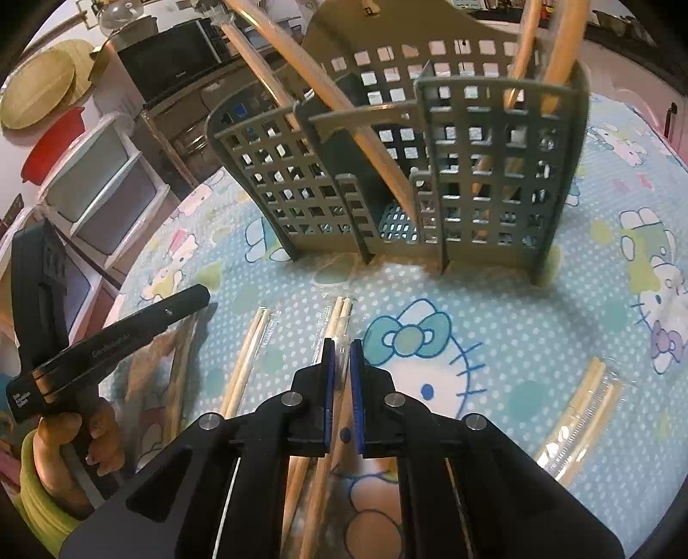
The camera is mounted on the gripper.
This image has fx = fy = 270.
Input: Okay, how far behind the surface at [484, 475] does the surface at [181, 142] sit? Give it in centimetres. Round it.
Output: 65 centimetres
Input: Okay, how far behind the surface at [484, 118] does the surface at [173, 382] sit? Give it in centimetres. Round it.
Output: 9 centimetres
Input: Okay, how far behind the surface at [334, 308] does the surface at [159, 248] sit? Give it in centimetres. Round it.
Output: 15 centimetres
